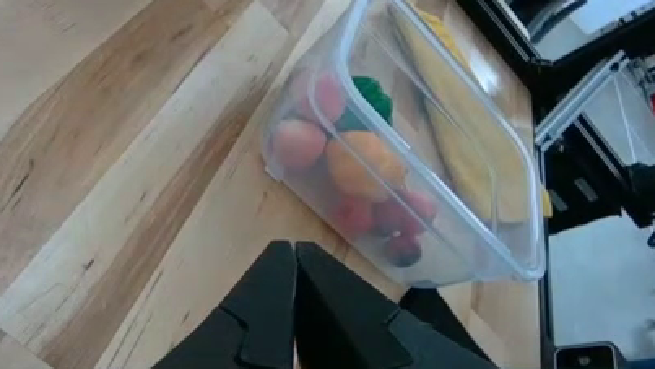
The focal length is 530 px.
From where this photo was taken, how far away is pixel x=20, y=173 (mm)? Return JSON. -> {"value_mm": 198}
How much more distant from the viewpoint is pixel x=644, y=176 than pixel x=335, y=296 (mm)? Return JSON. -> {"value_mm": 746}
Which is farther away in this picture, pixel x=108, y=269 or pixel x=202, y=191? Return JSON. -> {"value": "pixel x=202, y=191"}
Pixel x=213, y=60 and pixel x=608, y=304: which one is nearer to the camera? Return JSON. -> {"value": "pixel x=213, y=60"}
